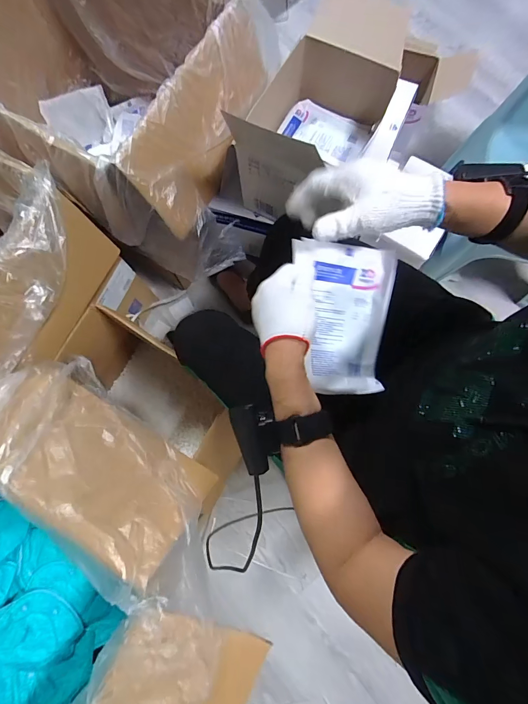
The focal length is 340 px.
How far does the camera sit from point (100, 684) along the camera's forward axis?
398 millimetres

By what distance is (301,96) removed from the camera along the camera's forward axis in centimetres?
72.8

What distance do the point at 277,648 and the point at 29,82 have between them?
1652 mm

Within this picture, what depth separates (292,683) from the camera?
2.849ft

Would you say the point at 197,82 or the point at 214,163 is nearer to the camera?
the point at 197,82

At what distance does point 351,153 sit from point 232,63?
0.921 feet

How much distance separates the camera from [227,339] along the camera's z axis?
1.957 feet

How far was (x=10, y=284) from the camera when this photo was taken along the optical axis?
545 mm

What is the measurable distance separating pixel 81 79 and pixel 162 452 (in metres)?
1.138

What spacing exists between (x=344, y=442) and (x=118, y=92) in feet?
3.984

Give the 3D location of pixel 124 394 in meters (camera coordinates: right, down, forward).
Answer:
(-0.385, 0.118, 0.935)

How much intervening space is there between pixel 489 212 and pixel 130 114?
105.2 centimetres

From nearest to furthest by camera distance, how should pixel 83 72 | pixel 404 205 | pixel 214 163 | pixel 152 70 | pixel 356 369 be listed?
pixel 404 205
pixel 356 369
pixel 214 163
pixel 152 70
pixel 83 72

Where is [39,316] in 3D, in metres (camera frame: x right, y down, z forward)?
(-0.390, -0.061, 0.589)

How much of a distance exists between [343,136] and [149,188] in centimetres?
43.7

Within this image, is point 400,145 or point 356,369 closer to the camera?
point 356,369

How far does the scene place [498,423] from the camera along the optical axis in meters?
0.248

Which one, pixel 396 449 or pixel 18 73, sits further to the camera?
pixel 18 73

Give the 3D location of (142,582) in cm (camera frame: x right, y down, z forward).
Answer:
(-14.7, 28.1, 41.3)

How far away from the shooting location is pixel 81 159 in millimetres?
568

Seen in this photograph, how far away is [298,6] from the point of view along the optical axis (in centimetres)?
142.9

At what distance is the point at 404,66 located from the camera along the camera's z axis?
1.111 m

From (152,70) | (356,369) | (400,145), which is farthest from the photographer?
(400,145)
